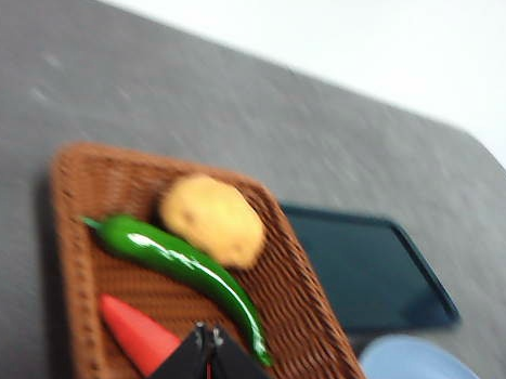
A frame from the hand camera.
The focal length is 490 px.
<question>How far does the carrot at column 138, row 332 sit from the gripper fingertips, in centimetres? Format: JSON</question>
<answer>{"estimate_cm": 18.1}</answer>
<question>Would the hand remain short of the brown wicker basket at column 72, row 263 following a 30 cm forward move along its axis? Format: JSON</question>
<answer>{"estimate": false}</answer>
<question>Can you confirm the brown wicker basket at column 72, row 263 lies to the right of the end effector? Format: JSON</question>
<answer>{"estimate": false}</answer>
